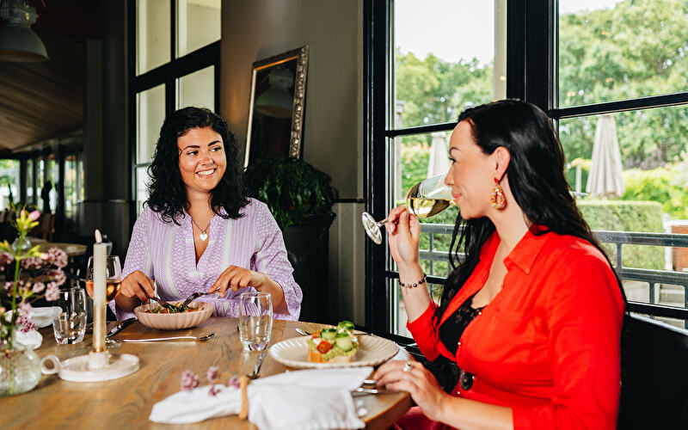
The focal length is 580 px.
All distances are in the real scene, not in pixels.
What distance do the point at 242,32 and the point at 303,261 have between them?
7.34ft

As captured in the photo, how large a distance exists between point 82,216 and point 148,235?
773 cm

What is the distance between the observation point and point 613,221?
7.89ft

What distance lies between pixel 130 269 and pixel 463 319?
1296 mm

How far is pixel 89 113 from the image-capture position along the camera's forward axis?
873 centimetres

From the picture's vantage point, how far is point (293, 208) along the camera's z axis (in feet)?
11.2

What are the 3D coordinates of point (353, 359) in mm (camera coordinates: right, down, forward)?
(23, 332, 1326)

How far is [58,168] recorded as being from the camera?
11.6 metres

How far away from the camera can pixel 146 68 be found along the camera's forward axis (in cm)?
724

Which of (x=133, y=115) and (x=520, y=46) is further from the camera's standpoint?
(x=133, y=115)

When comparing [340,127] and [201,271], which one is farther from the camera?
[340,127]

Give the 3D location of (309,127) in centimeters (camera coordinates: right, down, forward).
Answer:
(-24, -60, 396)

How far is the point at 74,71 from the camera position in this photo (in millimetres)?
10258

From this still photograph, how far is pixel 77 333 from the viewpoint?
5.04 feet

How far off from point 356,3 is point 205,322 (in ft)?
8.10

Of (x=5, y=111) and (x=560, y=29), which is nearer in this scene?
(x=560, y=29)

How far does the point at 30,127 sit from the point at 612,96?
13.3 metres

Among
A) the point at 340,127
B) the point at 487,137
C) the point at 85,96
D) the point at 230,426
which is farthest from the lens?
the point at 85,96

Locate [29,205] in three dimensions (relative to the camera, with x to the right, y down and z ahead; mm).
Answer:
(-637, -20, 1174)

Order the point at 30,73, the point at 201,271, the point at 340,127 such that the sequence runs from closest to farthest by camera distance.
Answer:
the point at 201,271 → the point at 340,127 → the point at 30,73

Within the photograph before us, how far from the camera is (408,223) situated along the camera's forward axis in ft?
5.76

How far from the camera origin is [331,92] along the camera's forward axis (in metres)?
3.77

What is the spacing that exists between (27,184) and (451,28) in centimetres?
1464
